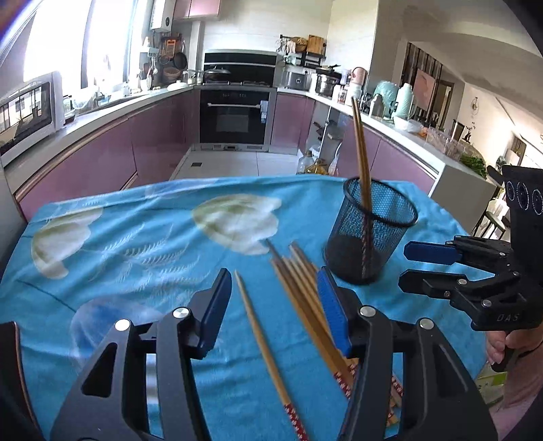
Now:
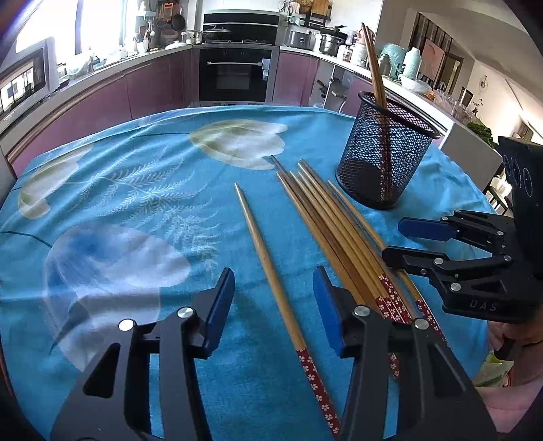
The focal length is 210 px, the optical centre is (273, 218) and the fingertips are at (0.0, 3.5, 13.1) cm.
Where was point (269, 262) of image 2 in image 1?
[263, 340]
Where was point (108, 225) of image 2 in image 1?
[129, 302]
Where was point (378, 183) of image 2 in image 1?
[360, 263]
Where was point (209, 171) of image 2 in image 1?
[212, 256]
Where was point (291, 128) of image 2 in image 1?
[285, 203]
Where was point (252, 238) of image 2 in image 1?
[250, 321]
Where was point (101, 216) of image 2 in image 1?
[121, 293]
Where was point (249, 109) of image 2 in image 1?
[246, 182]
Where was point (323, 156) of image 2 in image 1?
[313, 234]
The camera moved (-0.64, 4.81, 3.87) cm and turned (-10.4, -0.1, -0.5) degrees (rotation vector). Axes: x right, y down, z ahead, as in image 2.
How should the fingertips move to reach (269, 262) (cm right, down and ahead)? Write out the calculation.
In image 1: (263, 340)
Lens distortion: too large to triangulate
Depth by eye ≈ 14.3 cm
Right of the camera = (x - centre x) × depth / focal length = (269 - 273) × 14.3 / 210 = -0.3 cm
Down from the camera = (y - centre y) × depth / focal length = (262 - 218) × 14.3 / 210 = 3.0 cm
From the fingertips = (right, down, depth) - fingertips = (-0.3, 3.0, 14.3) - (0.0, 3.5, 13.1) = (-0.3, -0.5, 1.2) cm
Would the fingertips close on that exact spot? maybe
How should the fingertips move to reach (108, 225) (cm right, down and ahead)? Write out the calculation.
In image 1: (129, 302)
Lens distortion: too large to triangulate
Depth by eye ≈ 13.9 cm
Right of the camera ≈ -14.3 cm
Down from the camera ≈ 0.5 cm
From the fingertips = (right, down, depth) - fingertips = (-14.3, 0.5, 13.9) - (0.0, 3.5, 13.1) = (-14.3, -3.0, 0.8) cm
Would the fingertips close on that exact spot? no
